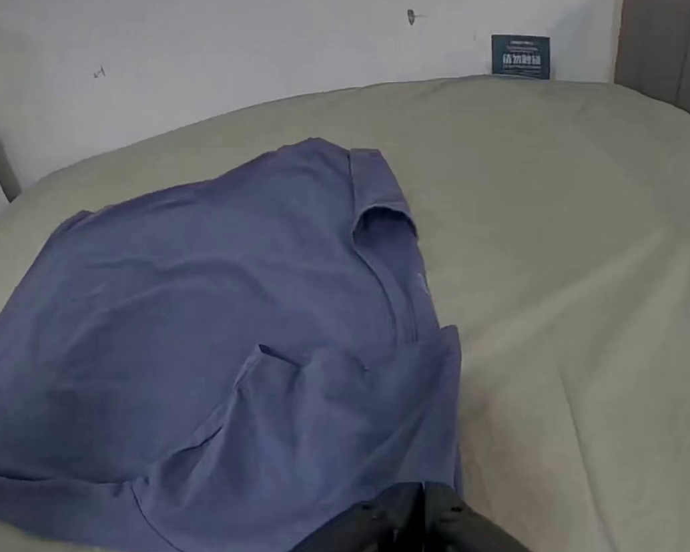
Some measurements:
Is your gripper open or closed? Closed
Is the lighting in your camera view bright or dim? Rather dim
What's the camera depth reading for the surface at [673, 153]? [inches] around 15.8 inches
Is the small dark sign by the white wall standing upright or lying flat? Standing upright
